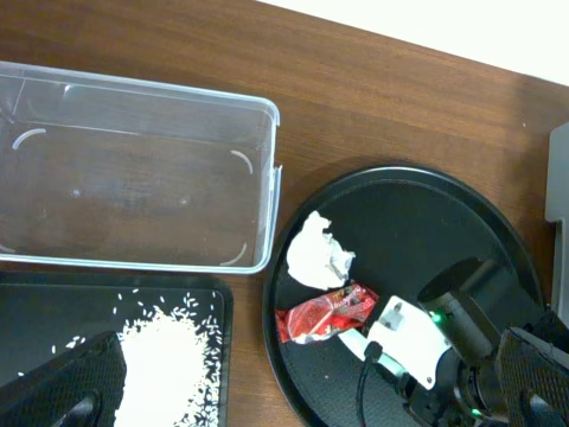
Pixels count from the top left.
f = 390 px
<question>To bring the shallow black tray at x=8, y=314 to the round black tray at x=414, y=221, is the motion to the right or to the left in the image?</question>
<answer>right</answer>
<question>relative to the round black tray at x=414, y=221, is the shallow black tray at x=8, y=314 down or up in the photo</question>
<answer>down</answer>
